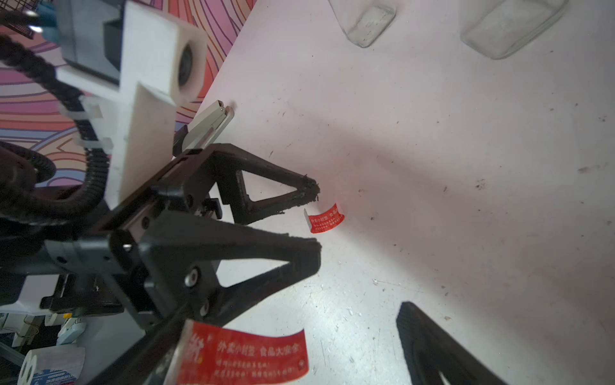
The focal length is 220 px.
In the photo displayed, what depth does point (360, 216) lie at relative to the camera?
227 millimetres

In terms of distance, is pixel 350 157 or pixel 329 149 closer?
pixel 350 157

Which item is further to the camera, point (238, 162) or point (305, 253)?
point (238, 162)

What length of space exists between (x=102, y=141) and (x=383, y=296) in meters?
0.224

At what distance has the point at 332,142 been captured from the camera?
27.5 centimetres

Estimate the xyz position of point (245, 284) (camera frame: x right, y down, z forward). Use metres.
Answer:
(-0.028, 0.047, 0.117)

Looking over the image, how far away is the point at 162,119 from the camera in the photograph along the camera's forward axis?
12.0 cm

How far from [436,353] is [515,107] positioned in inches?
8.03

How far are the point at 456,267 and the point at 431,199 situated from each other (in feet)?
0.180

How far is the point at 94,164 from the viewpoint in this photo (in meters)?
0.110

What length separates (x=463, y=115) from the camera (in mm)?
197

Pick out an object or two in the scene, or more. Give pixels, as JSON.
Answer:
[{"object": "larger red label strip", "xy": [245, 356]}]

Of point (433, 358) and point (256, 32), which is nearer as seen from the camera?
point (433, 358)

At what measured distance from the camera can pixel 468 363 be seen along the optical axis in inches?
2.42

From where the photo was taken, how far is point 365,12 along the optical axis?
11.85 inches

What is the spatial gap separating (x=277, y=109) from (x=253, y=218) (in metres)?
0.233

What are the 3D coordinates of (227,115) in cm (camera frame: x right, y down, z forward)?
(-14.1, -14.5, 43.6)

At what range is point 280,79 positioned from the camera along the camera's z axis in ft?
1.240
